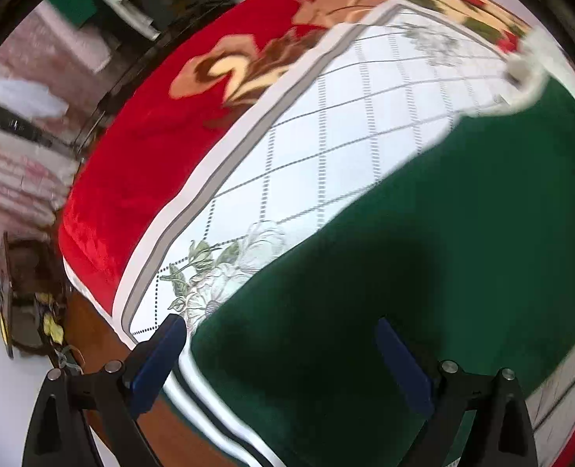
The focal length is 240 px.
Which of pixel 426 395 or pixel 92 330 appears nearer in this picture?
pixel 426 395

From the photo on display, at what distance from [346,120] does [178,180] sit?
20.5 cm

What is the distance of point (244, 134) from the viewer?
25.6 cm

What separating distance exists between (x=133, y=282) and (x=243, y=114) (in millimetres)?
245

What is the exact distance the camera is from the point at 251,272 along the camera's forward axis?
216mm

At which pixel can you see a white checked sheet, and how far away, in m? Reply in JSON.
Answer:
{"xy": [340, 130], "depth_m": 0.239}

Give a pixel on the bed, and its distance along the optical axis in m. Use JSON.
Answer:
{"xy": [129, 200], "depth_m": 0.263}

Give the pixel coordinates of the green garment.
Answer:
[415,294]

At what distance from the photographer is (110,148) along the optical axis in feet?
0.977

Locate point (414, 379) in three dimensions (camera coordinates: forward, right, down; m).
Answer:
(0.059, 0.043, 0.047)

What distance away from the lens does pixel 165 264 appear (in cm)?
23.3

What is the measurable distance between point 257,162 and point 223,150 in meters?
0.047

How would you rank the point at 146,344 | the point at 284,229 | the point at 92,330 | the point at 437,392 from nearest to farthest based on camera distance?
the point at 437,392 → the point at 146,344 → the point at 284,229 → the point at 92,330

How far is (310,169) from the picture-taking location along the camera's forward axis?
233 millimetres

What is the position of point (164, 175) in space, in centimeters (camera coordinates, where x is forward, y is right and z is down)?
(26.0, -15.2, -7.4)

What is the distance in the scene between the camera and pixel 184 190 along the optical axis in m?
0.250

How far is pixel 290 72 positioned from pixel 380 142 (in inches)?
6.20

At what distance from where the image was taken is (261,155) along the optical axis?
0.807 ft

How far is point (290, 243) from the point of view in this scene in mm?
217

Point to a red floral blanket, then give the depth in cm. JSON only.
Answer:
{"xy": [153, 169], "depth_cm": 26.7}

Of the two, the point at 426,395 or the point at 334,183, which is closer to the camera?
the point at 426,395
